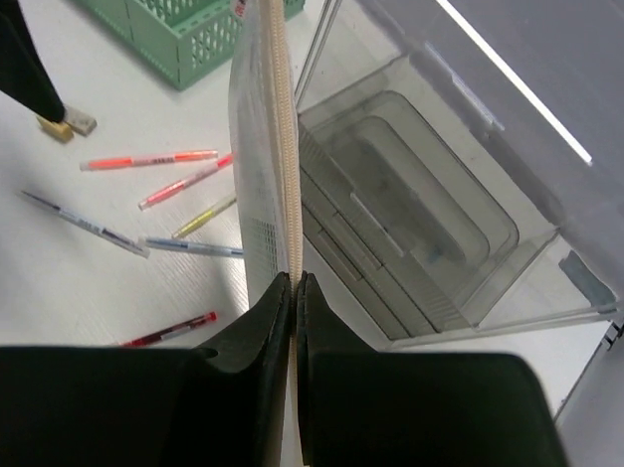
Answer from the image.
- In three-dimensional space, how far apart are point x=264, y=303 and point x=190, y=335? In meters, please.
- approx. 0.334 meters
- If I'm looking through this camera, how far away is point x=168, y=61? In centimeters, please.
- approx. 47.3 centimeters
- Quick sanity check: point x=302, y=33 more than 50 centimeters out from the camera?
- yep
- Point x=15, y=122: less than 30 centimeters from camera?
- nope
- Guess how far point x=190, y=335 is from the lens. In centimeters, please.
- approx. 41.0 centimeters
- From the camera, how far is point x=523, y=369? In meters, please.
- approx. 0.035 meters
